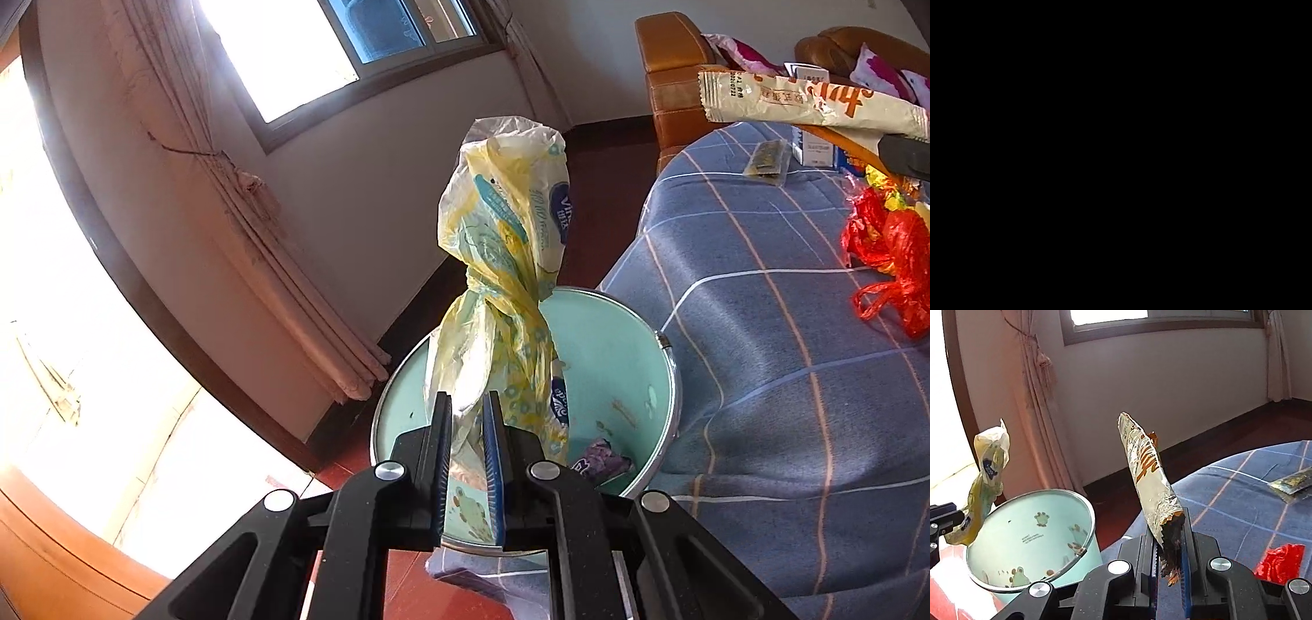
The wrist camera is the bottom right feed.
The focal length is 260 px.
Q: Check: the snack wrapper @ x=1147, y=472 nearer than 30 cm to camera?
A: yes
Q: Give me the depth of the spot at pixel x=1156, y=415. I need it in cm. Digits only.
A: 154.3
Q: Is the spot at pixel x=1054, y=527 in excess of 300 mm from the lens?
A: yes
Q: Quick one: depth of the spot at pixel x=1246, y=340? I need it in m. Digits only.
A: 1.768
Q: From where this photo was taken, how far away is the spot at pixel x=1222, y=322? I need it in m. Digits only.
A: 1.575
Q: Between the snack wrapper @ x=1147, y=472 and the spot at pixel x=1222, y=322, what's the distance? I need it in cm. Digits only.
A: 194.1
